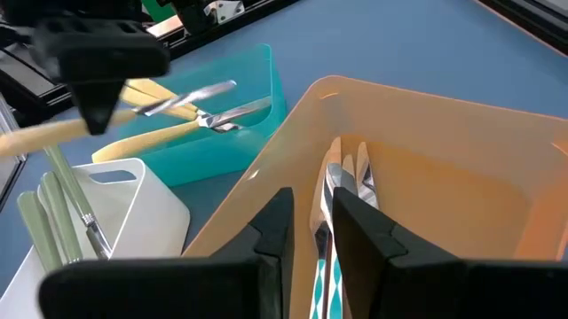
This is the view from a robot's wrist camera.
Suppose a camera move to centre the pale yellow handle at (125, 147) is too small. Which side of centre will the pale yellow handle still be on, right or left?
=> left
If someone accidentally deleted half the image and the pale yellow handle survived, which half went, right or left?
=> right
